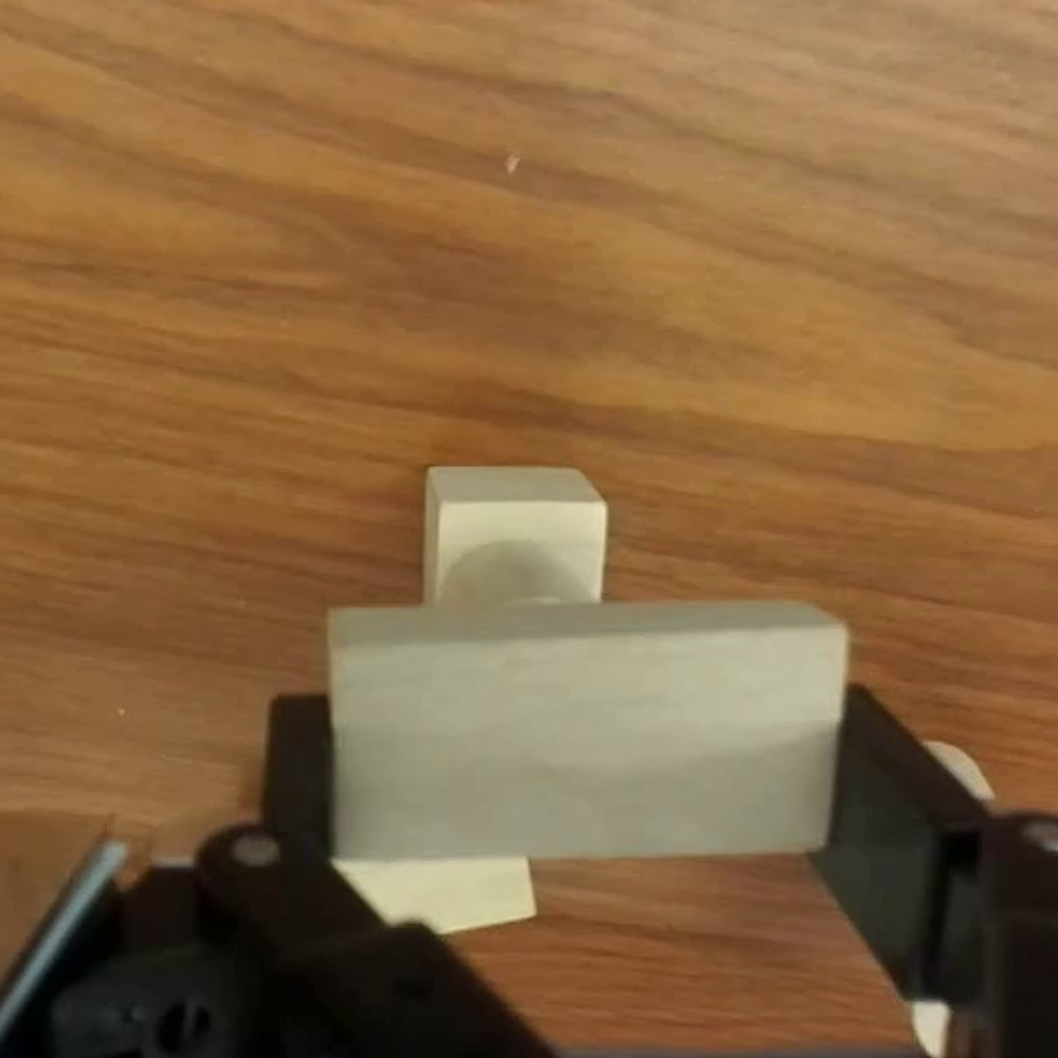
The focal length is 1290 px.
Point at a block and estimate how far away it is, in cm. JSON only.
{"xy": [587, 738], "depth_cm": 15.2}
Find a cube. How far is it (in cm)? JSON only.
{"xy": [518, 500], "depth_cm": 23.7}
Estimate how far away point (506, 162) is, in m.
0.242
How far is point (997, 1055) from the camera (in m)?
0.088
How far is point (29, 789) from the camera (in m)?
0.290
